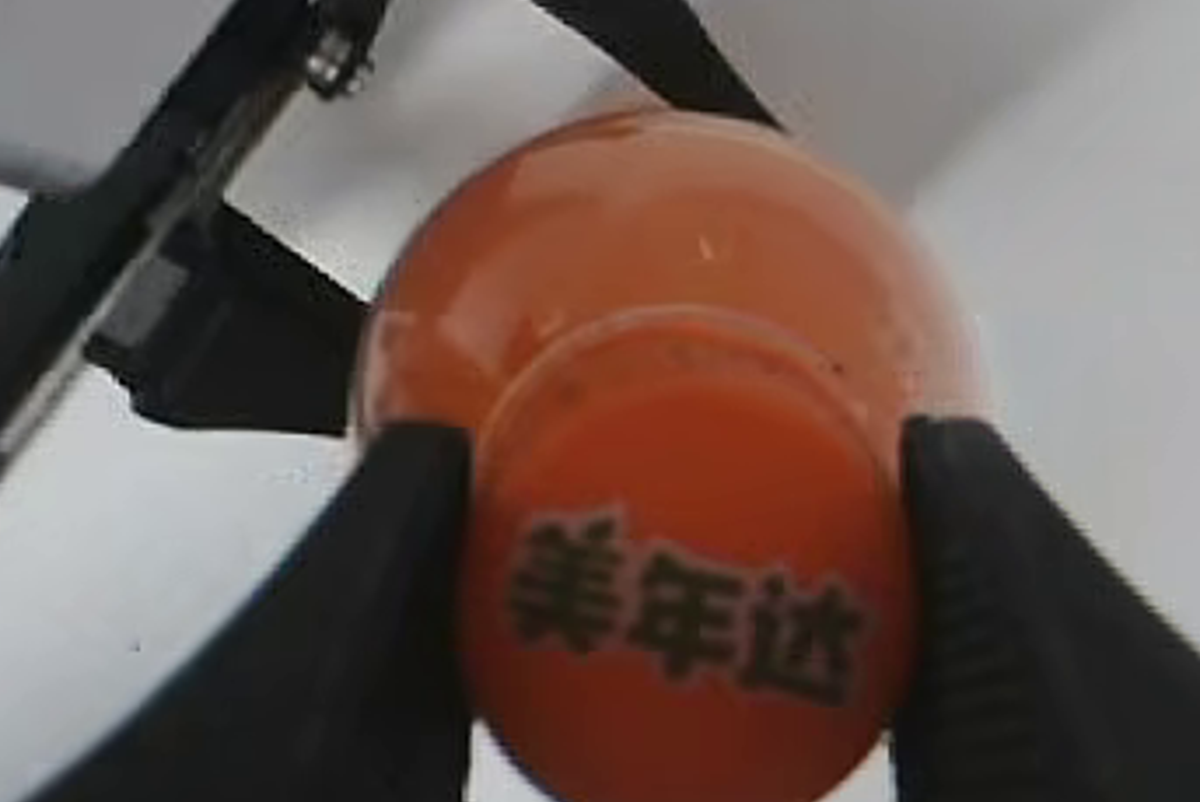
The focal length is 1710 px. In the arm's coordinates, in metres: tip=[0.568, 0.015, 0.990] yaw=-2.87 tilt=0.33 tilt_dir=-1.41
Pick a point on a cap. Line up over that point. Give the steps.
Cap: at (683, 614)
Where the gripper would land: (690, 555)
Offset right in the image ~ -0.001 m
Offset up in the image ~ 0.002 m
Image right, in the arm's axes = (cos(yaw), sin(yaw)) = (cos(-2.87), sin(-2.87)) = (-0.963, -0.268)
Image up, in the arm's axes = (-sin(yaw), cos(yaw)) = (0.268, -0.963)
Move = offset right * image right + offset up * image up = -0.001 * (-0.963, -0.268) + 0.002 * (0.268, -0.963) = (0.001, -0.002) m
Goal = tip + move = (0.568, 0.015) + (0.001, -0.002) = (0.569, 0.013) m
Distance to move = sqrt(0.001**2 + (-0.002)**2) = 0.002 m
Lined up to begin with (within 0.02 m)? 0.002 < 0.02, so yes
